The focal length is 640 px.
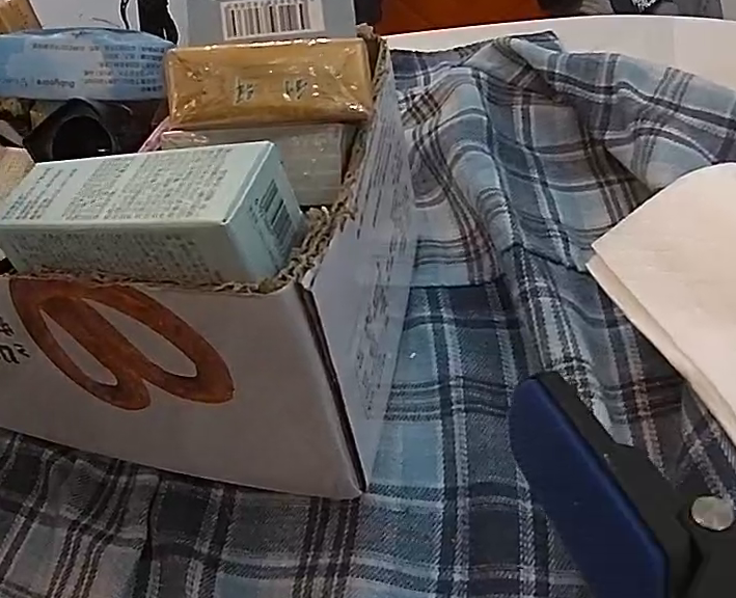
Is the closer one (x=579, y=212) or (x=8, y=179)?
(x=8, y=179)

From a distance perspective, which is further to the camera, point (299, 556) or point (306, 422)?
point (299, 556)

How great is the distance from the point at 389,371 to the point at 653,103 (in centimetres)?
17.2

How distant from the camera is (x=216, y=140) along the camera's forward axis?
0.569 feet

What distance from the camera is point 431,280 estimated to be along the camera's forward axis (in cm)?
26.6

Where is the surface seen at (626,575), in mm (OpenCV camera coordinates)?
(39, 41, 82)

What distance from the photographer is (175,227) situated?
0.126 metres

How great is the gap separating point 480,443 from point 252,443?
0.240 feet

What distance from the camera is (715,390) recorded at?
0.168 meters

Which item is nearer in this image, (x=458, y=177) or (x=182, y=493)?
(x=182, y=493)

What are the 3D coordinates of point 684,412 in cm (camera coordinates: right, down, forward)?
(9.9, 3.8, 17.9)

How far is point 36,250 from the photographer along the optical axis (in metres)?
0.148

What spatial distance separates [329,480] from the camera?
0.609 ft

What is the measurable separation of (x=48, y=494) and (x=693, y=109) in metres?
0.311

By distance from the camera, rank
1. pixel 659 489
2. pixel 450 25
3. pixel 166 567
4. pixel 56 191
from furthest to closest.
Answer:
1. pixel 450 25
2. pixel 166 567
3. pixel 56 191
4. pixel 659 489

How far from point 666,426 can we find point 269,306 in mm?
142

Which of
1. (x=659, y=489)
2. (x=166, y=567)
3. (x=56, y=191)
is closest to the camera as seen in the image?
(x=659, y=489)

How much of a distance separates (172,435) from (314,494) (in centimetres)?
4.8

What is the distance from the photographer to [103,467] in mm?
217

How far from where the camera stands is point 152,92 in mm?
203

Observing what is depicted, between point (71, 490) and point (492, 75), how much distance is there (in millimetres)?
288

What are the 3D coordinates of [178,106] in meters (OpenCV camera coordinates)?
(-0.048, -0.048, 0.151)

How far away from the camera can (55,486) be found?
8.42 inches
